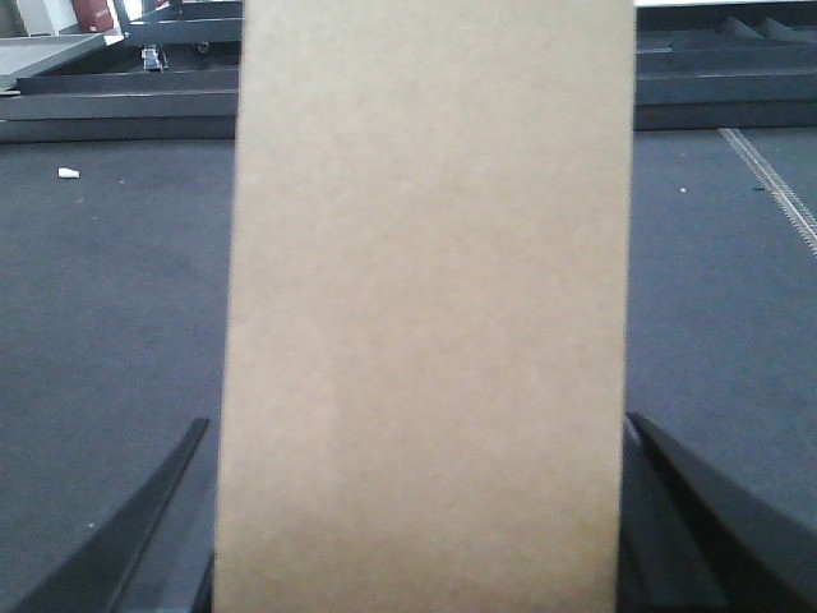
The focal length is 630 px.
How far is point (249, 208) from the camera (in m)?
0.09
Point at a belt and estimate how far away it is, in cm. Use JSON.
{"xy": [115, 281], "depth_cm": 72.2}
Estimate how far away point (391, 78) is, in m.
0.09
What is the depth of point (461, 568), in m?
0.09
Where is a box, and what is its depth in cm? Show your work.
Location: (429, 256)
Opposite edges: (228, 300), (624, 313)
Size in pixels = √((624 - 228)² + (313 - 300)²) = 396 px
Real size ≈ 5.4 cm
Depth = focal length × real size / size in pixels = 630 × 5.4 / 396 = 8.6 cm
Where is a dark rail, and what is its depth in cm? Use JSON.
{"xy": [115, 110], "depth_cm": 105.7}
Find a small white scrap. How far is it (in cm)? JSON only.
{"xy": [68, 173], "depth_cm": 98.1}
